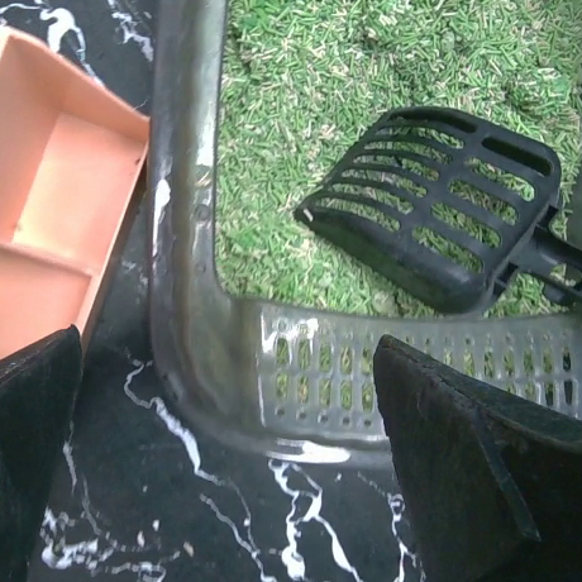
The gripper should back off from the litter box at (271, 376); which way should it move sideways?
left

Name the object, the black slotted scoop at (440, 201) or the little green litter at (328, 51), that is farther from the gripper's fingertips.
little green litter

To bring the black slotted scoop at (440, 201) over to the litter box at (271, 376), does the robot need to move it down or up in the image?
down

